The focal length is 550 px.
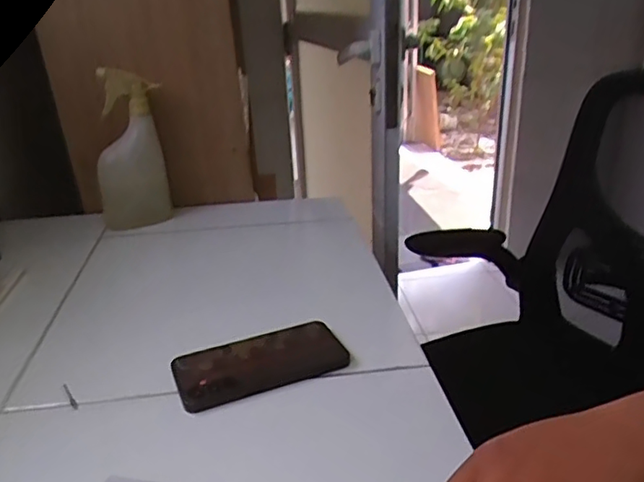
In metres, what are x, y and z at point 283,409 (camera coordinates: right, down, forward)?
(-0.035, 0.153, 0.505)

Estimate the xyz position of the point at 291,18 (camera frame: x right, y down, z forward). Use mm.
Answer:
(-92, -665, 1656)

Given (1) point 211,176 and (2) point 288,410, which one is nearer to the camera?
(2) point 288,410

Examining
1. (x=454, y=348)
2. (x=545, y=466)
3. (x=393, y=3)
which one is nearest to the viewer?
(x=545, y=466)

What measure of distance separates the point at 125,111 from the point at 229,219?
9.19 inches

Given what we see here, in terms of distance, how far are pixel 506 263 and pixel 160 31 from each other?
78.8cm

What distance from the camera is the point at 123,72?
834mm

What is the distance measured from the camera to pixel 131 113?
86.6 cm

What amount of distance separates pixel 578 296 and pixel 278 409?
78.4 cm

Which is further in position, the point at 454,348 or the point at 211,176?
the point at 454,348

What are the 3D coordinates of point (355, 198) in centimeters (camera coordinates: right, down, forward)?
(10.6, -13.4, 176.0)

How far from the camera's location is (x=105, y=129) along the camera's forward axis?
88.1cm

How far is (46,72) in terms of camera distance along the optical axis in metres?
0.854

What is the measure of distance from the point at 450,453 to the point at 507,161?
1.843 metres

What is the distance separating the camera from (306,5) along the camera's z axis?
1.545 metres

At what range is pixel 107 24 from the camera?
0.828 meters

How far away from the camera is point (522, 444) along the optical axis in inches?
9.89

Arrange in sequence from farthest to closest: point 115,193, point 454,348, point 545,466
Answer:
point 454,348
point 115,193
point 545,466

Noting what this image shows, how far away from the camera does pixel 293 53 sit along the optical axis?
1.693 metres

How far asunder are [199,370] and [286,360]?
8.3 centimetres

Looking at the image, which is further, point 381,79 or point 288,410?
point 381,79

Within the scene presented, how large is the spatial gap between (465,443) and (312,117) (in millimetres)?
1367

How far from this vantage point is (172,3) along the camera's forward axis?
83.5 cm
